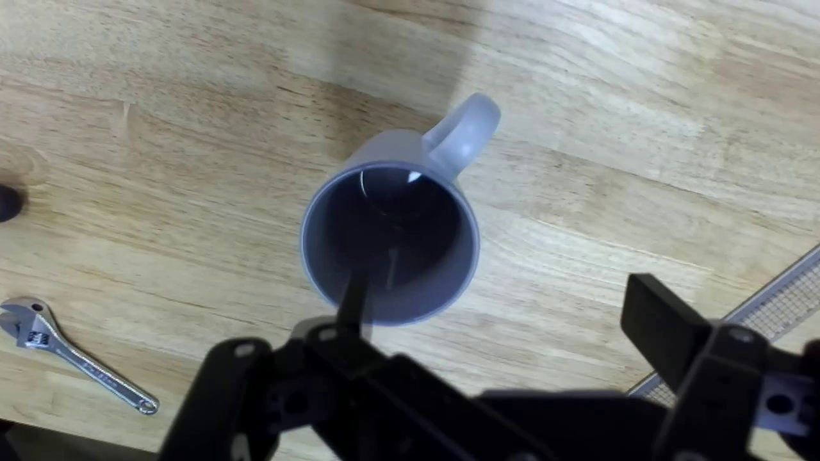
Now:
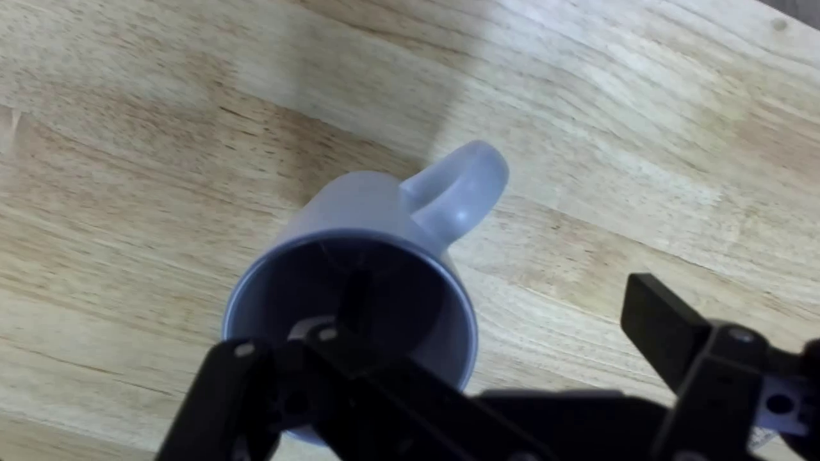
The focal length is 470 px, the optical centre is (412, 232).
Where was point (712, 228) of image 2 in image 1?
[698, 157]
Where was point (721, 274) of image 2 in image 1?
[710, 198]
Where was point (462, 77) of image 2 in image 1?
[470, 44]
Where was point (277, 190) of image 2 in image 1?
[326, 151]
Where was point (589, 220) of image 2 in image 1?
[587, 157]
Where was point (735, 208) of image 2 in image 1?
[718, 137]
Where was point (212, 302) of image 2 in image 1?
[280, 246]
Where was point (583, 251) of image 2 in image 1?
[583, 185]
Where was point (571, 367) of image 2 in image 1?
[581, 286]
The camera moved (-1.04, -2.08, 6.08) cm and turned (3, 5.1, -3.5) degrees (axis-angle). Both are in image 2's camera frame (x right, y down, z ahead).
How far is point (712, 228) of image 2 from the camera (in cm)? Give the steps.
Same point in image 1: (698, 157)
Lens distortion: small
With the camera's turn undone = (698, 157) rotated by (-3, -5.1, 3.5) degrees = (645, 200)
Disparity in x = 645 - 712 = -67 px
Pixels from centre = 645 - 412 = 233 px
Depth = (focal length * move right - pixels from centre * move ahead) / disparity = (470 * (-1.04) - 233 * 6.08) / (-67) = (-488.8 - 1416.64) / (-67) = -1905.44 / (-67) = 28.4 cm
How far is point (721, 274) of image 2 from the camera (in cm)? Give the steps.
Same point in image 1: (710, 198)
Lens distortion: small
With the camera's turn undone = (710, 198) rotated by (-3, -5.1, 3.5) degrees = (655, 240)
Disparity in x = 655 - 721 = -66 px
Pixels from centre = 655 - 412 = 243 px
Depth = (focal length * move right - pixels from centre * move ahead) / disparity = (470 * (-1.04) - 243 * 6.08) / (-66) = (-488.8 - 1477.44) / (-66) = -1966.24 / (-66) = 29.8 cm
